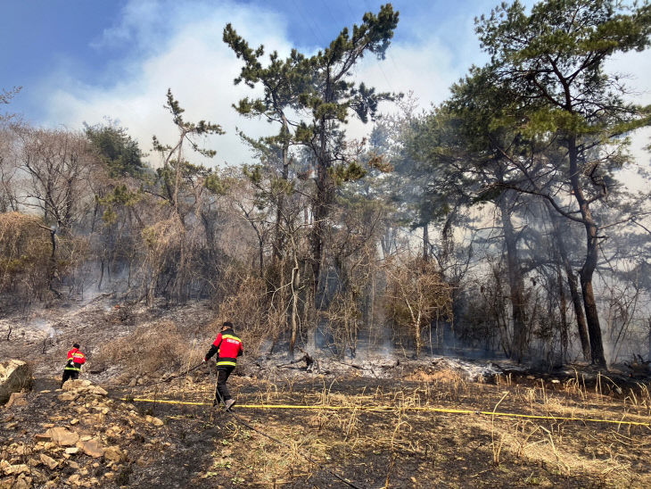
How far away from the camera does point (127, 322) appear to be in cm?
1978

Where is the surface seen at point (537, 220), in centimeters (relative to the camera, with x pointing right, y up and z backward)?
(1433, 160, -2511)

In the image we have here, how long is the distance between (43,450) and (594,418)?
9920 mm

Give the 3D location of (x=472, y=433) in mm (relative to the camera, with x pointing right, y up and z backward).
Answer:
(2680, -3446, -6781)

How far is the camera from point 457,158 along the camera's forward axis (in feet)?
62.1

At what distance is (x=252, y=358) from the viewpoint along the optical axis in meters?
15.3

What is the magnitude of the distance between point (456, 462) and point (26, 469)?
18.3 feet

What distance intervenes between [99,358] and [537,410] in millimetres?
15078

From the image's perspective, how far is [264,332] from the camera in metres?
16.0

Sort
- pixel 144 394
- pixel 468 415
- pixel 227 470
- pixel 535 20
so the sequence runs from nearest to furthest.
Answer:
pixel 227 470 → pixel 468 415 → pixel 144 394 → pixel 535 20

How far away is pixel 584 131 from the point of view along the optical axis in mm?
12711

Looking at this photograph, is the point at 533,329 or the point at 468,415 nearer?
the point at 468,415

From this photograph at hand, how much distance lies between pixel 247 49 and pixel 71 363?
16.4 m

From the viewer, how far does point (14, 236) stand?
62.7 feet

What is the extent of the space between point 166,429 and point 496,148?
686 inches

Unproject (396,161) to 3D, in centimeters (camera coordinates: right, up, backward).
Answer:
(515, 600, -2698)

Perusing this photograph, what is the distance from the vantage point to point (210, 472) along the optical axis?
4.95 metres

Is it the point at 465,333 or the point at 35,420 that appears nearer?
the point at 35,420

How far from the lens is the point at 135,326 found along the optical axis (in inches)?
762

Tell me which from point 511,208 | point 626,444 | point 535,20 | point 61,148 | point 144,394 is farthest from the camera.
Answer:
point 61,148

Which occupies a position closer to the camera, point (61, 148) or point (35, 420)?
point (35, 420)

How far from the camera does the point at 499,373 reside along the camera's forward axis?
16.0m

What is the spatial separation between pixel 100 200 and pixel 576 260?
2752 centimetres
